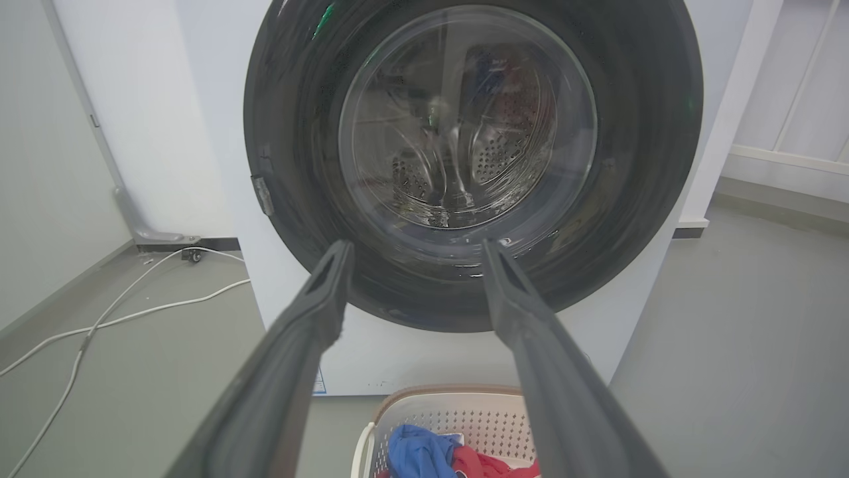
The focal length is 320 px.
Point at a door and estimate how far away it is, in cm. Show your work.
Pixel: (291, 132)
Endpoints: (249, 166), (690, 166)
Apparent size = 690 - 249 = 441 px
True size ≈ 49.5 cm
Depth = focal length × true size / apparent size = 320 × 49.5 / 441 = 35.9 cm
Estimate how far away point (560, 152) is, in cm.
41.9
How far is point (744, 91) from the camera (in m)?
0.924
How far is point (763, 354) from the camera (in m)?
0.700
